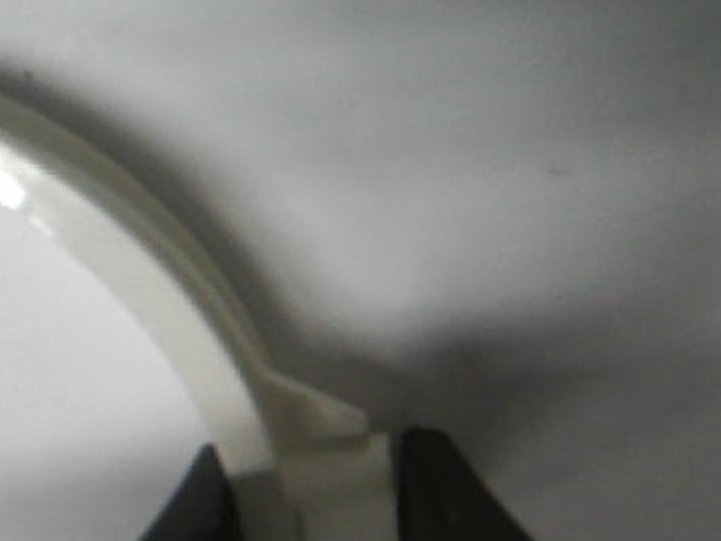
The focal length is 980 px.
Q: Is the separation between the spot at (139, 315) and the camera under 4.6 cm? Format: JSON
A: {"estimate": false}
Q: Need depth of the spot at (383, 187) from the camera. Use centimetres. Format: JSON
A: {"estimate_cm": 12.6}
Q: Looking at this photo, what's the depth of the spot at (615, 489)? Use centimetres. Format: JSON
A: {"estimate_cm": 13.5}
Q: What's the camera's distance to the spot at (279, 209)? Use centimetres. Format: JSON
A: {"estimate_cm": 12.6}
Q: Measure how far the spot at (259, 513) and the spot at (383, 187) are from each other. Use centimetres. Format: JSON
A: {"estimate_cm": 4.3}
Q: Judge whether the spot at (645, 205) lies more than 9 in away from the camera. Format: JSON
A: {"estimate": false}
